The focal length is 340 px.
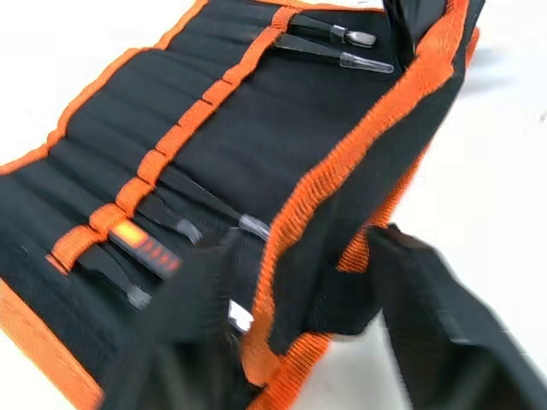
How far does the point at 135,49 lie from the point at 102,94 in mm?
44

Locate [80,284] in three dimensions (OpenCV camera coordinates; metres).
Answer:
(-0.067, 0.027, 0.116)

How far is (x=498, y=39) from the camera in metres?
0.167

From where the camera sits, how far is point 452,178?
132 mm

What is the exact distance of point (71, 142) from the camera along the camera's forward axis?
6.26 inches

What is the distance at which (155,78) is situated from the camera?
17.4 cm

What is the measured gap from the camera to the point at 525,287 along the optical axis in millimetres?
108

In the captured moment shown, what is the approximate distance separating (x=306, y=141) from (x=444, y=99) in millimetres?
52

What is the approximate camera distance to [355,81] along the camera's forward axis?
156 mm

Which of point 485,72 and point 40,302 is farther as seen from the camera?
point 485,72

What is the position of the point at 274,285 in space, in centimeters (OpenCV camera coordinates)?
(0.0, 2.0, 8.6)

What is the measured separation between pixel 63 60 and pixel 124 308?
0.184 m

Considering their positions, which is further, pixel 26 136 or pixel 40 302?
pixel 26 136

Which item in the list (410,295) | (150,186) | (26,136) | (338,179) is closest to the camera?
(410,295)

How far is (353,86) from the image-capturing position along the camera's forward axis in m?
0.155

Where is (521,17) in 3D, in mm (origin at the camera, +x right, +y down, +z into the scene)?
(128, -97, 173)

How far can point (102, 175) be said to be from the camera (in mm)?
145

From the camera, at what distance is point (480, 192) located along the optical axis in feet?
0.416

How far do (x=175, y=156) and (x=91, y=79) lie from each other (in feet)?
0.346

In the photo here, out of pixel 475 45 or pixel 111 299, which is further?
pixel 475 45

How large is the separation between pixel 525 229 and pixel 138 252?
0.136m

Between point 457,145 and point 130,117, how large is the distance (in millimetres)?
147

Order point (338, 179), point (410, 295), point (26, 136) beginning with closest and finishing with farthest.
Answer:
point (410, 295)
point (338, 179)
point (26, 136)
